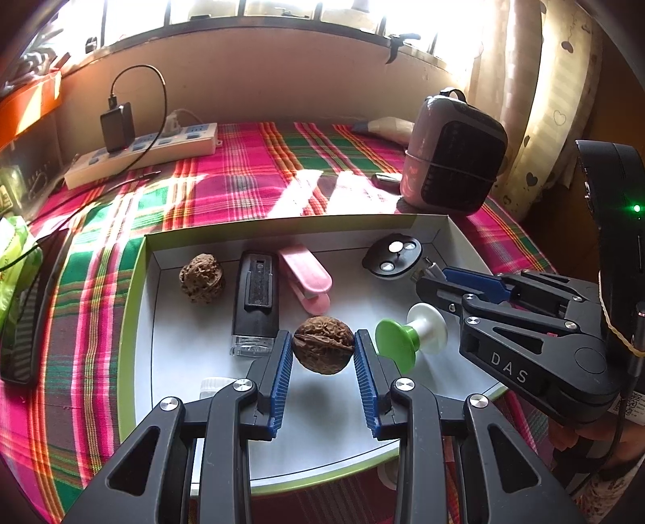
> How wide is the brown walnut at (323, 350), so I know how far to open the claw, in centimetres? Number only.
2.9
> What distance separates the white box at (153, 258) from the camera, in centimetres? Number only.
14.2
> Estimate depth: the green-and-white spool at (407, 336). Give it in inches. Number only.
4.7
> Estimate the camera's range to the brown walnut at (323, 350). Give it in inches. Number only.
4.3
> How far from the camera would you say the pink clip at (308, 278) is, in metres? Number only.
0.143
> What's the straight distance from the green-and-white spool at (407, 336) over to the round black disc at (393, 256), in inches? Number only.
2.9
